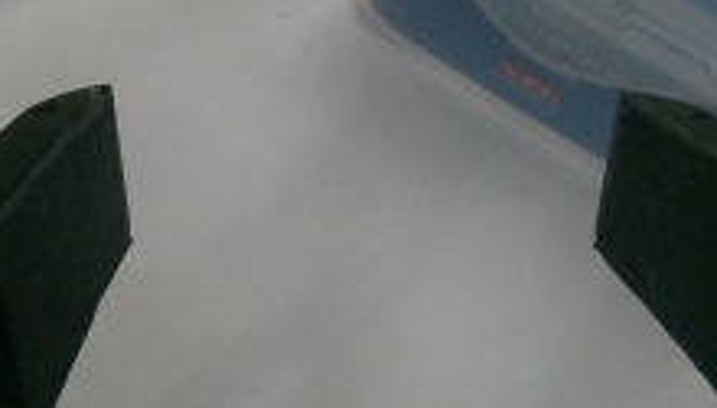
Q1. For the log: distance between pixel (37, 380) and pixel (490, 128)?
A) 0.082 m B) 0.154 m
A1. B

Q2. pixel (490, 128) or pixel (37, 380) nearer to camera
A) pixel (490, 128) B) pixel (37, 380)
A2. B

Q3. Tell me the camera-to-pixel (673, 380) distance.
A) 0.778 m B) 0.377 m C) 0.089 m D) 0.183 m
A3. D

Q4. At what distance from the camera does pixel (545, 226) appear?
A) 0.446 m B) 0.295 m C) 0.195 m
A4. C

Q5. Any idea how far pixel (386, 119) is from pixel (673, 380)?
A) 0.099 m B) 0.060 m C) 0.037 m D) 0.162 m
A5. A

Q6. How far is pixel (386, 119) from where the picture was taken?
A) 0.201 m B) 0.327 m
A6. A

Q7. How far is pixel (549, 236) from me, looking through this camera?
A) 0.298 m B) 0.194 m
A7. B

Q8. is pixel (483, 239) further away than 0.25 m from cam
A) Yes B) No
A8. B

